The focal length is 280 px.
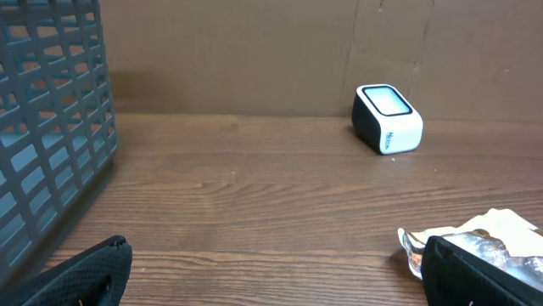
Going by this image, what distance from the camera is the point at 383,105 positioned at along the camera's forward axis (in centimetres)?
49.0

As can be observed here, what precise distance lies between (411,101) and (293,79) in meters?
0.268

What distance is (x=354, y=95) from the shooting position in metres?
0.609

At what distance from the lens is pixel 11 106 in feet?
0.700

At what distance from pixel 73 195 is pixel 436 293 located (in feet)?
1.123

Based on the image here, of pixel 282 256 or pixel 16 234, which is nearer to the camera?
pixel 16 234

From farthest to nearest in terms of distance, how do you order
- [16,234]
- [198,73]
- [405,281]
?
[198,73], [405,281], [16,234]

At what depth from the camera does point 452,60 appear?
1.865 feet

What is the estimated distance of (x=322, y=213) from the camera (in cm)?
35.3

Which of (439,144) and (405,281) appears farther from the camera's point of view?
(439,144)

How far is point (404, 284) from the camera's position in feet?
0.881

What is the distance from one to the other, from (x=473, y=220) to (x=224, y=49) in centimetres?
51.4

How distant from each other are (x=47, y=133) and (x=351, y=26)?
51.8 cm

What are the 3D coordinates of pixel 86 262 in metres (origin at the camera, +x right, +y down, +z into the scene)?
(-0.050, 0.029, 0.073)

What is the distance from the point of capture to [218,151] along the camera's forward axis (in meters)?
0.480

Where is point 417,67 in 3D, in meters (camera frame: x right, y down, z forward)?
(0.304, -0.182, 0.577)

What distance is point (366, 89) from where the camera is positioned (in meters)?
0.518

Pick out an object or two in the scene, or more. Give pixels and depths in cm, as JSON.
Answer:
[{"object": "pouch", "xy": [475, 234], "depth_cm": 29.7}, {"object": "grey plastic basket", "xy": [51, 145], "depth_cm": 25.6}]
